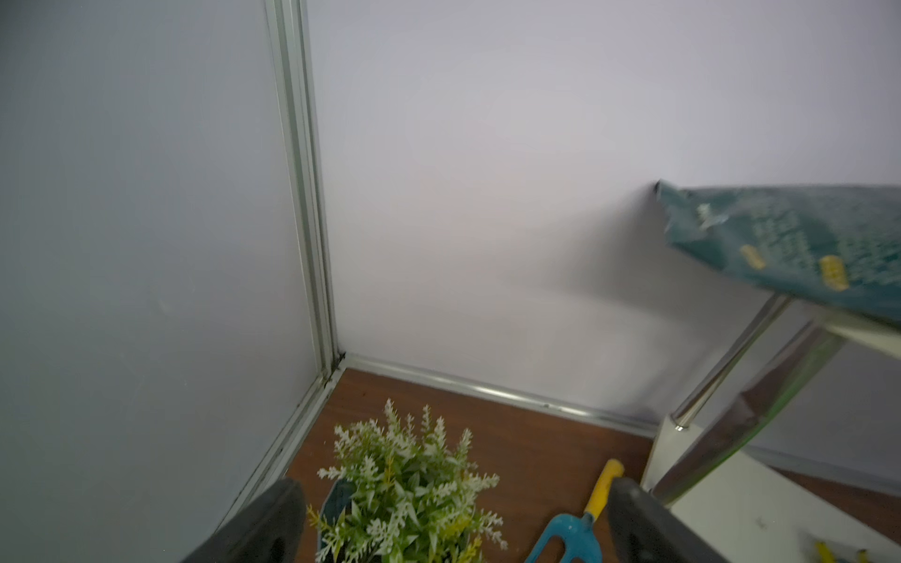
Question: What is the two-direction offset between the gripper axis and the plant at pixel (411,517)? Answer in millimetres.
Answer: left 29 / down 154

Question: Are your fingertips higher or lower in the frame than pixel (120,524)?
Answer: higher

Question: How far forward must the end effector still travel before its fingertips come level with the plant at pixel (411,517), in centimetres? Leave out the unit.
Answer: 7.9

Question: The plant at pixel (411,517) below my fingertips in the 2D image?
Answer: yes

